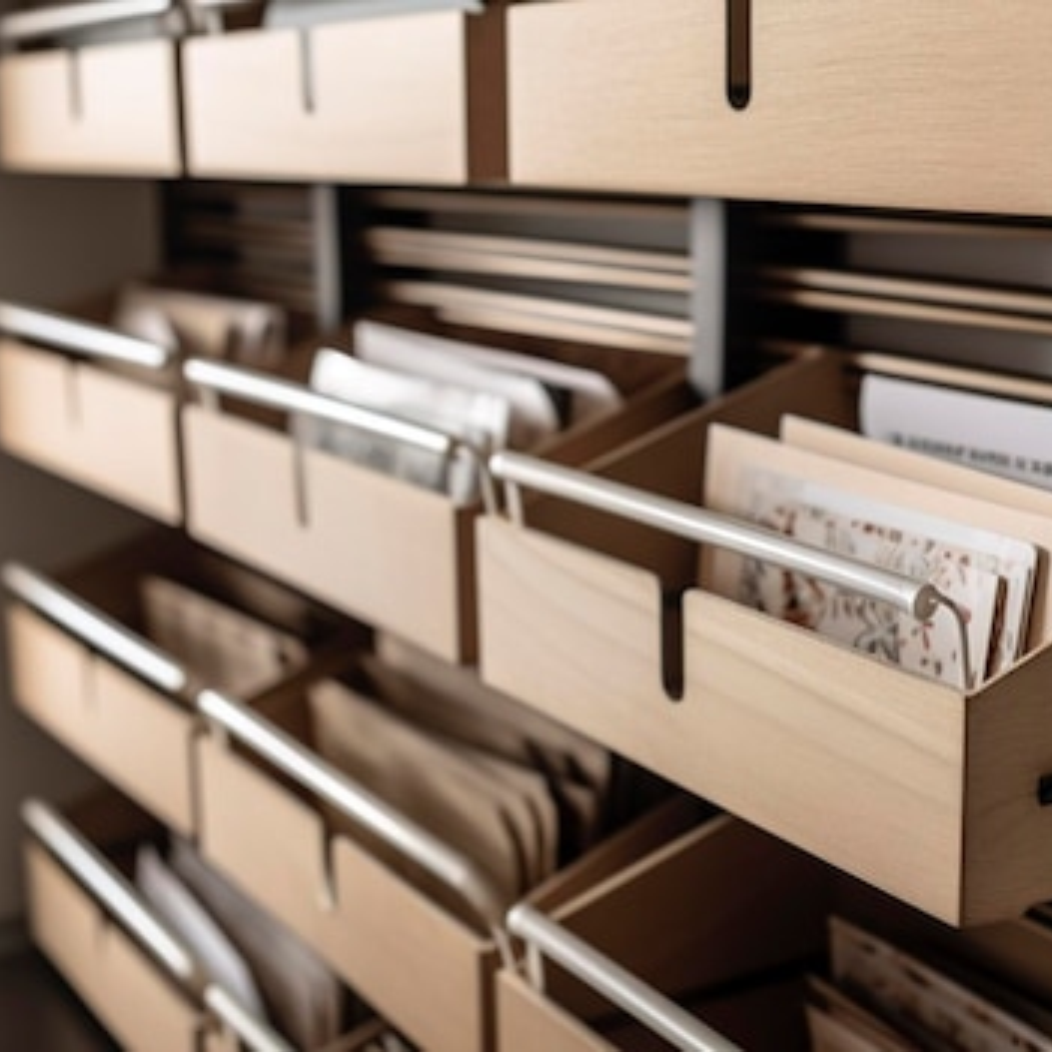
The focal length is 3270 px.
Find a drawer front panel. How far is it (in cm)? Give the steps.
Pixel: (334, 100)
Edges: (187, 109), (499, 103)
Span in the image = √((499 − 187)² + (109 − 103)²) = 312 px
Actual span ≈ 19.6 cm
Distance from the camera = focal length × actual span / span in the image = 3270 × 19.6 / 312 = 205.4 cm
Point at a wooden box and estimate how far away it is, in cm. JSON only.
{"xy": [915, 747], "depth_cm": 152.0}
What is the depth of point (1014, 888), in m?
1.519
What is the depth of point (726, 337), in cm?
198.5
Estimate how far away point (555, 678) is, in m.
1.811
